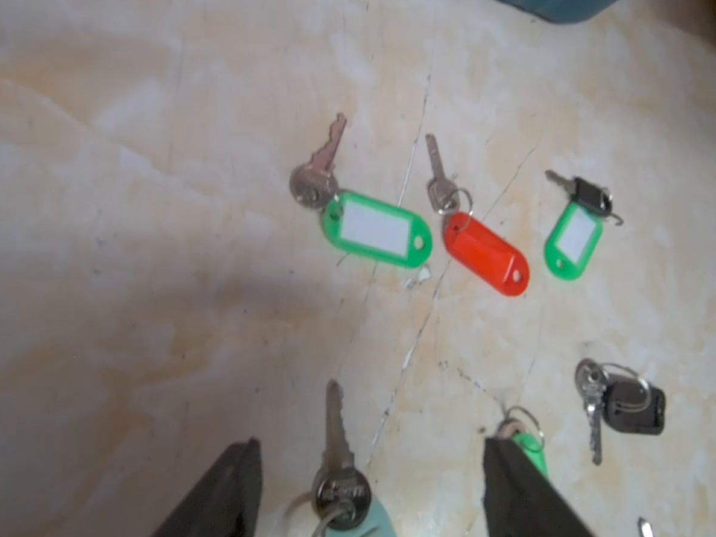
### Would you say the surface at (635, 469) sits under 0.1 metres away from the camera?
No.

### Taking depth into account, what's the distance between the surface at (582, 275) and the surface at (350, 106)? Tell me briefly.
About 0.143 metres.

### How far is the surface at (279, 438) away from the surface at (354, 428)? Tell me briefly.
Looks like 0.027 metres.

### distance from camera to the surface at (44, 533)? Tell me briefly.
It's roughly 0.114 metres from the lens.

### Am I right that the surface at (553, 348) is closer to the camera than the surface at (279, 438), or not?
No.

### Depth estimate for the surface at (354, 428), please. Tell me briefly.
I'd say 0.150 metres.

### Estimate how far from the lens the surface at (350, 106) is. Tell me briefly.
About 0.170 metres from the camera.

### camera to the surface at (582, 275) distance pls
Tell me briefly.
Depth: 0.209 metres.

